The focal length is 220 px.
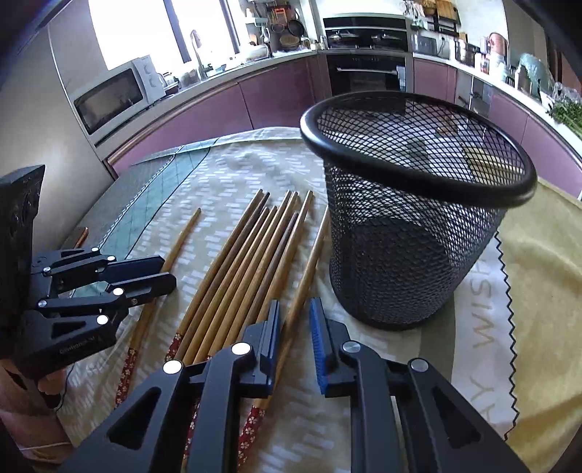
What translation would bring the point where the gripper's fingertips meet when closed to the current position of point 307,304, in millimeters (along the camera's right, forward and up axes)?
(8, 1, 5)

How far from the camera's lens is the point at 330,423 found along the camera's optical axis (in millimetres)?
86

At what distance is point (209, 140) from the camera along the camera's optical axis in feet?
1.035

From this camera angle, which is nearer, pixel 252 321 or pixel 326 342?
pixel 326 342

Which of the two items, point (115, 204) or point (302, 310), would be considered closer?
point (302, 310)

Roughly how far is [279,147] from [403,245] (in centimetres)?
22.9

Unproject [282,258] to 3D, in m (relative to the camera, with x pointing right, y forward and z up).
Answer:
(-0.006, 0.149, -0.004)

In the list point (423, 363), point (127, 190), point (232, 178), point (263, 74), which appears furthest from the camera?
point (263, 74)

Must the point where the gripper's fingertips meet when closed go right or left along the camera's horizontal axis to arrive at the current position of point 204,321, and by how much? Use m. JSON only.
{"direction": "left", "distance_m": 0.058}

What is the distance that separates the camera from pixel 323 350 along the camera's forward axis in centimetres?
7.8

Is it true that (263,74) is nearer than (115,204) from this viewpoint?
No

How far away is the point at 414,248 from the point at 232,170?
23.3 cm

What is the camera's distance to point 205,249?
0.176 m

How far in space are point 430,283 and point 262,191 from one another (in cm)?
17.2

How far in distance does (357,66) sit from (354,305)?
231.4 cm

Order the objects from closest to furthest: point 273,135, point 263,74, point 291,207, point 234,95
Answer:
point 291,207 → point 273,135 → point 234,95 → point 263,74

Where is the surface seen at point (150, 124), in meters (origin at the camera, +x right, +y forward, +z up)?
(-0.450, 0.515, 0.401)

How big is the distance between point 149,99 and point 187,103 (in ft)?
0.693

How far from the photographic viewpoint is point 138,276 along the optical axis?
152 mm

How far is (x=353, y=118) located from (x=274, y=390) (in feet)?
0.464

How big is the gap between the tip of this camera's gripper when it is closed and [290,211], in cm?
8.5

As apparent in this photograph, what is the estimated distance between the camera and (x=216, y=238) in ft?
0.592

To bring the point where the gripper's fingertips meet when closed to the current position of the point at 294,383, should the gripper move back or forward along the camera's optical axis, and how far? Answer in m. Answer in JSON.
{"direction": "back", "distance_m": 0.026}

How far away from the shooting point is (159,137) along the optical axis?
1.851ft

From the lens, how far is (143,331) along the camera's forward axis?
0.450 ft

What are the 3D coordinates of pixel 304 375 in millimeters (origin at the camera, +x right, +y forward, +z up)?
(7, 105, -65)

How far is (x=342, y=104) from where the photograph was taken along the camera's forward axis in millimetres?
84
